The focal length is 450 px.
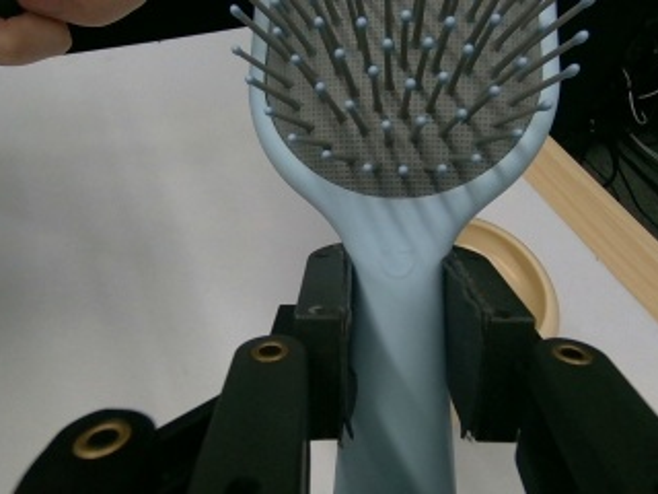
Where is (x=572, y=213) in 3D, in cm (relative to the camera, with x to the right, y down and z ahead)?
(23.4, -3.3, 41.6)

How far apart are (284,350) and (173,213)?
1.006 ft

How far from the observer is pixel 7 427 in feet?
0.851

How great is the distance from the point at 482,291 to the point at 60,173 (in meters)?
0.377

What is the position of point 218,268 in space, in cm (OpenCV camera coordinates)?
(-7.9, 1.6, 32.8)

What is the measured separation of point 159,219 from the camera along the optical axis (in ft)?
1.137

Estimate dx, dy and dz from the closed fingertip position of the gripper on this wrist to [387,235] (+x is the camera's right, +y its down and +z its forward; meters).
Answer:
(-0.002, -0.009, -0.024)

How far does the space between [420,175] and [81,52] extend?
19.31 inches

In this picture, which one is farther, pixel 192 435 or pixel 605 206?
pixel 605 206

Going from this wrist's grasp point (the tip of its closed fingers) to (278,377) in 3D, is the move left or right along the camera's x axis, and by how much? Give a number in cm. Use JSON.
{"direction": "left", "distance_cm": 2.1}

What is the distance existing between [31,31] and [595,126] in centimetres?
159.4

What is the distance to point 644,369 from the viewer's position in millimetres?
312

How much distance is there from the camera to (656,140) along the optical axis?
145.6 cm

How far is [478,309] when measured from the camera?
0.236 feet

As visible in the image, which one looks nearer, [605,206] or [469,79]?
[469,79]

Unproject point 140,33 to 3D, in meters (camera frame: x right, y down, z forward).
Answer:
(-0.201, -0.228, 0.485)

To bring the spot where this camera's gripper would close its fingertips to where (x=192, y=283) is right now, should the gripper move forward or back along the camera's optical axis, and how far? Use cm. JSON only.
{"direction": "forward", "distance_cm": 20.7}

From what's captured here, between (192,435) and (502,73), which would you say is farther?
(502,73)

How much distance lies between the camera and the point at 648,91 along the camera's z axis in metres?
1.314

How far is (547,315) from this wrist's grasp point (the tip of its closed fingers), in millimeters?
144

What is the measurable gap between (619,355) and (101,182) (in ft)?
1.367

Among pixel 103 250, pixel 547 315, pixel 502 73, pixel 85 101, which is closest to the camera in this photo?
pixel 502 73

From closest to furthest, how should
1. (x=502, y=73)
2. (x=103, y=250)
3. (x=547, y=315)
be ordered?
(x=502, y=73) → (x=547, y=315) → (x=103, y=250)

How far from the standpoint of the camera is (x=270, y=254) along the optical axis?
13.33 inches

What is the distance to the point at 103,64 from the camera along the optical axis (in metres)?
0.439

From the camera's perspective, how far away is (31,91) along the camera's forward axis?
0.408 m

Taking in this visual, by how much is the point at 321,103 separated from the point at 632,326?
0.350 metres
